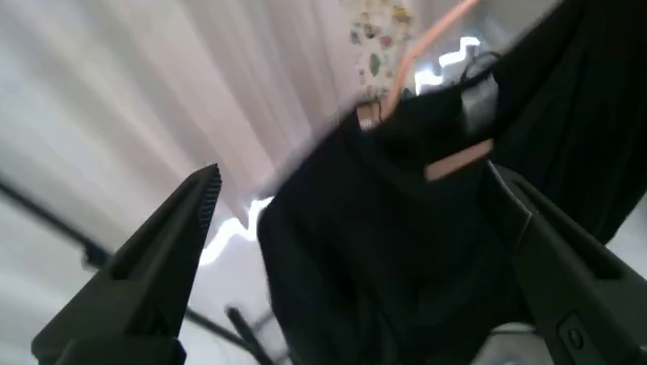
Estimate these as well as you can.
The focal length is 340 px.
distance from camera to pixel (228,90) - 115.7cm
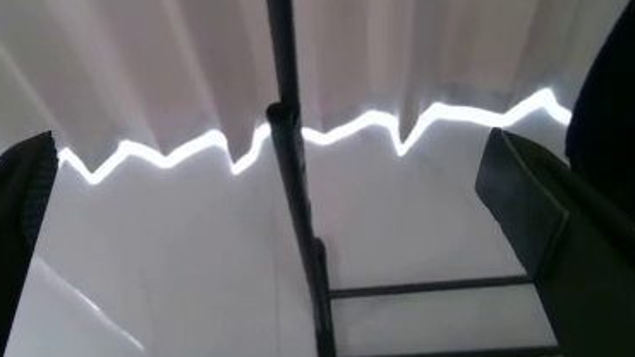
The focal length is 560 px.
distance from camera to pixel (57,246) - 127.4cm
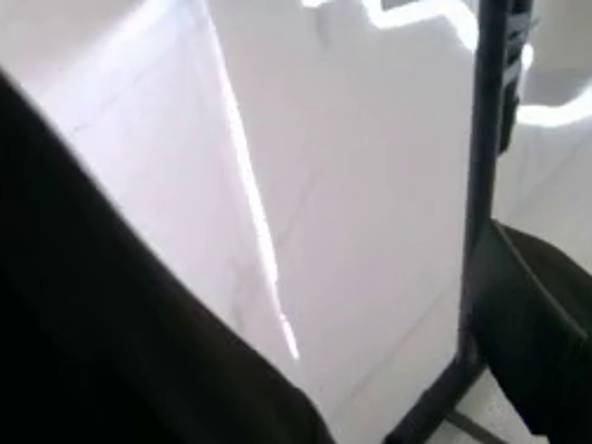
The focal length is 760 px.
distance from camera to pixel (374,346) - 118.2cm
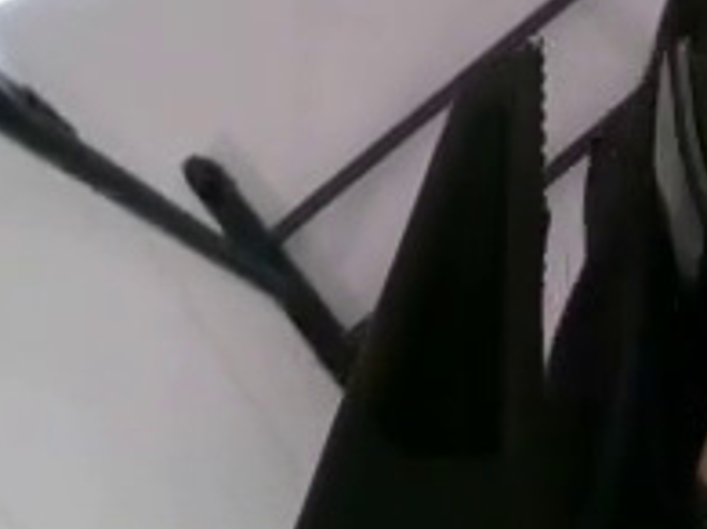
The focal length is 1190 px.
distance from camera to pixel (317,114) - 130.9cm
